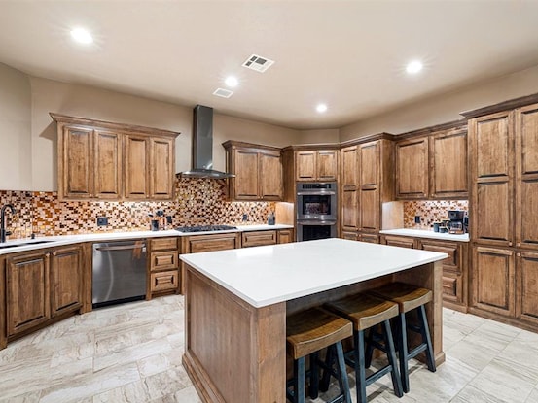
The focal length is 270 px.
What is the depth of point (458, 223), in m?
3.76
